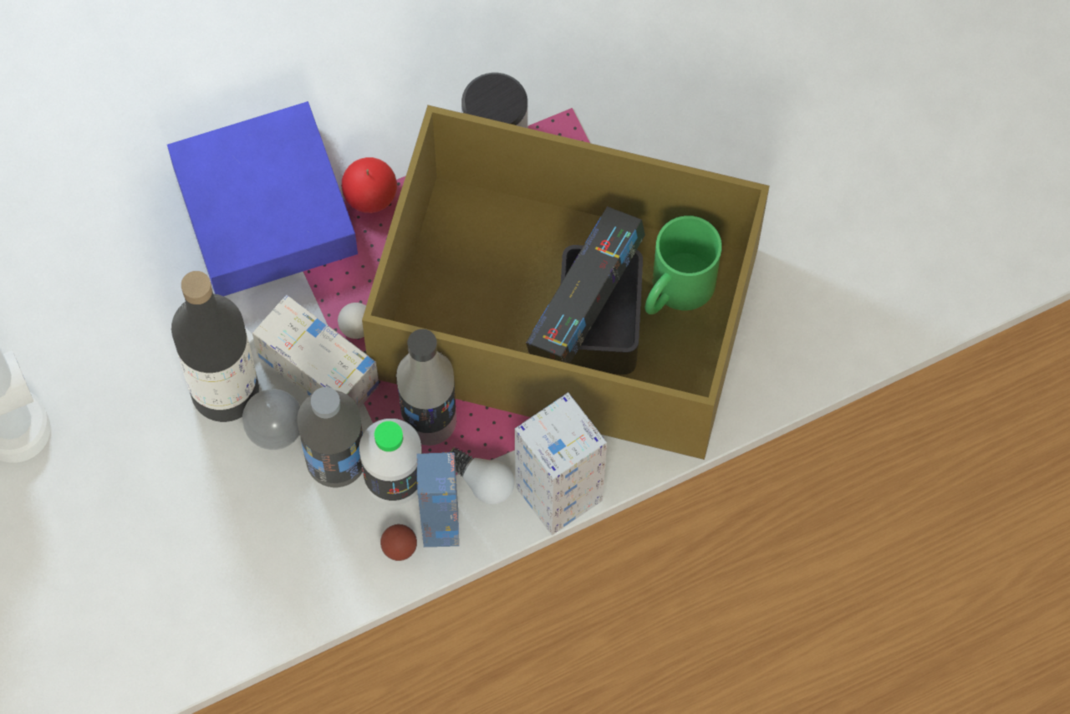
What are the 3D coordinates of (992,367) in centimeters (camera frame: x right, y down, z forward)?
(63.7, 1.5, 402.8)

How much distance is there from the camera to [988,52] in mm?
3350

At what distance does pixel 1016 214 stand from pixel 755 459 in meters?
0.802

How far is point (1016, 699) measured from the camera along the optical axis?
3.856 meters

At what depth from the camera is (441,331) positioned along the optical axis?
10.552ft

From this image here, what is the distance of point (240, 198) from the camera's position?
3.214m

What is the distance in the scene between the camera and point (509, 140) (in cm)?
314.6

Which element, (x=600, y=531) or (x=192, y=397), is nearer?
(x=192, y=397)

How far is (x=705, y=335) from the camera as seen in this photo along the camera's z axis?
10.548ft

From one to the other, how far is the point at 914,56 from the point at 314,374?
0.802 metres

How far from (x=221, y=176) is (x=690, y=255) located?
1.742ft

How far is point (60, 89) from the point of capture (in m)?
3.330

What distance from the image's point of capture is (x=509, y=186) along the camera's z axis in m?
3.255

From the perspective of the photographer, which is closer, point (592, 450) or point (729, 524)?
point (592, 450)

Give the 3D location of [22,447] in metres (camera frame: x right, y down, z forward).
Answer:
(-0.555, 0.098, 3.135)

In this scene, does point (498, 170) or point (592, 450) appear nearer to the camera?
point (592, 450)

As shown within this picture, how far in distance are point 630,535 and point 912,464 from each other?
40.2cm
